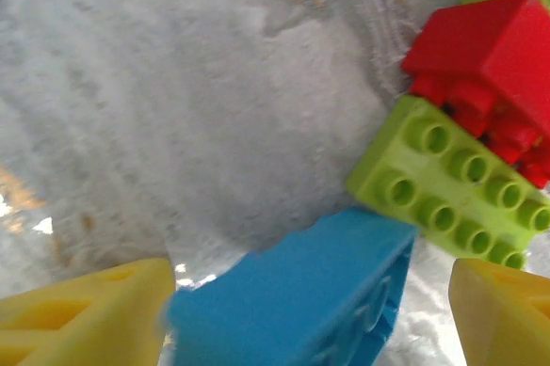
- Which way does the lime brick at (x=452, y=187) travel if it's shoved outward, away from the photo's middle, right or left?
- Right
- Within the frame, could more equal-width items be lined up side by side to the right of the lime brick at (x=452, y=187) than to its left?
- No
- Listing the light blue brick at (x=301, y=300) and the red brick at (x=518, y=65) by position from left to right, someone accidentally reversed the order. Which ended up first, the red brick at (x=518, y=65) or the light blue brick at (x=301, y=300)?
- The red brick
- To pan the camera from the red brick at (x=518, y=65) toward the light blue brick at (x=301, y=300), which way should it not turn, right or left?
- Right
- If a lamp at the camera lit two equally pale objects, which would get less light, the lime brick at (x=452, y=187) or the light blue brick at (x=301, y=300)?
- The lime brick
